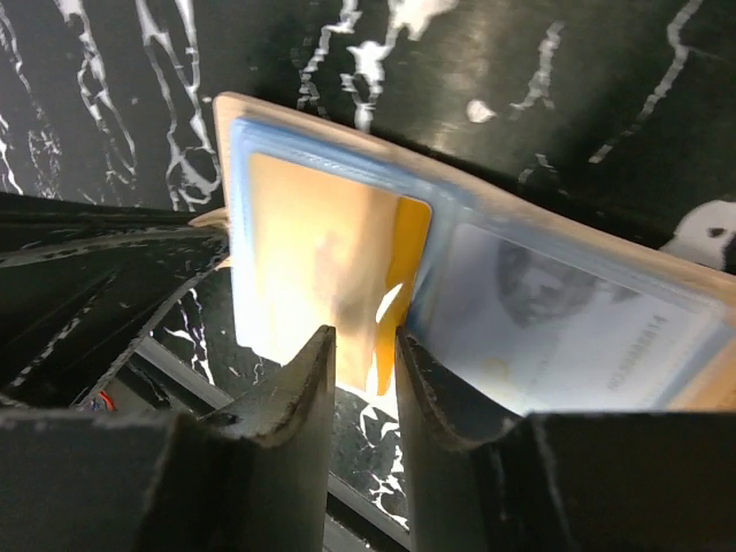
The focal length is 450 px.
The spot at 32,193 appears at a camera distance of 9.8 inches.
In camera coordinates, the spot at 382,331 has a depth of 5.8 inches.
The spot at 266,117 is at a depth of 5.0 inches.
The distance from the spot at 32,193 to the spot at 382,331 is 9.0 inches.
